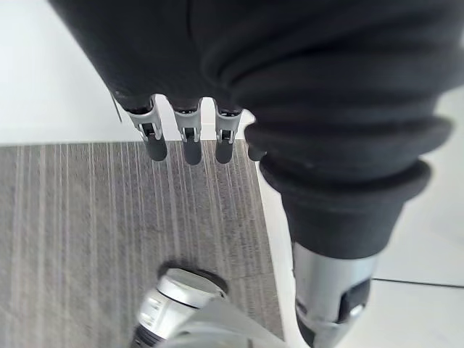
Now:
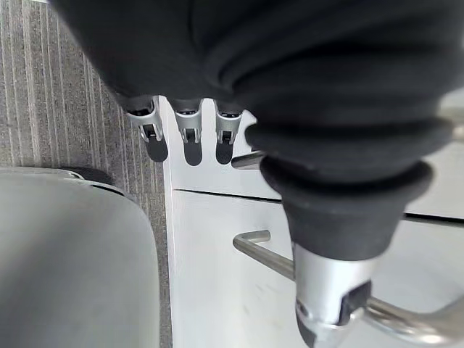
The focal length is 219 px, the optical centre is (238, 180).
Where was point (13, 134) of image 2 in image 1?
[161, 237]
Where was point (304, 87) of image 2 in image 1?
on the gripper
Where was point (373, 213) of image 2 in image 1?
on the gripper
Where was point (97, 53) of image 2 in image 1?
on the gripper
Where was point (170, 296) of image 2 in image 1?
out of view
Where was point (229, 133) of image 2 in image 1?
on the gripper
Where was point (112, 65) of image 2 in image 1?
on the gripper
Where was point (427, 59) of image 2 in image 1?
on the gripper
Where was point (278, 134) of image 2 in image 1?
on the gripper
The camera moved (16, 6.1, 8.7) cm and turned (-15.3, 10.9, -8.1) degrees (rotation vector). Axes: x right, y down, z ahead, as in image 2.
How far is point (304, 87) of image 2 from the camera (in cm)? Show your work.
Match in image 1: it moves with the camera, so can't triangulate
Estimated depth ~ 4.4 cm
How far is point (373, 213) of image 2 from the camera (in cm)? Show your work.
Match in image 1: it moves with the camera, so can't triangulate
Estimated depth ~ 5.5 cm
